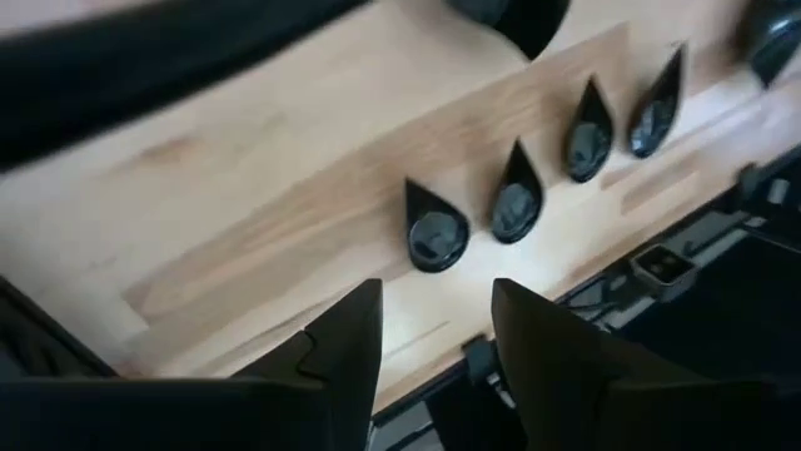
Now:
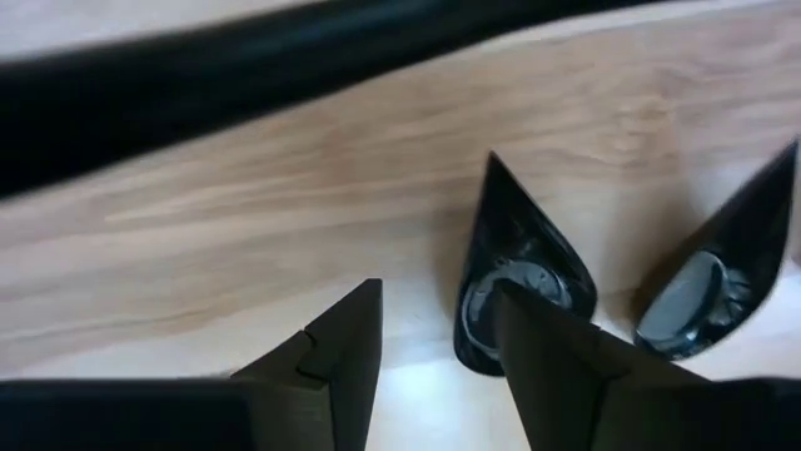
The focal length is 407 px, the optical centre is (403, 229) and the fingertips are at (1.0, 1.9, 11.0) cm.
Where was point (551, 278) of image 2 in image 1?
[445, 215]
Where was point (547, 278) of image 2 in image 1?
[444, 215]
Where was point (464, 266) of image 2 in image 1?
[406, 222]
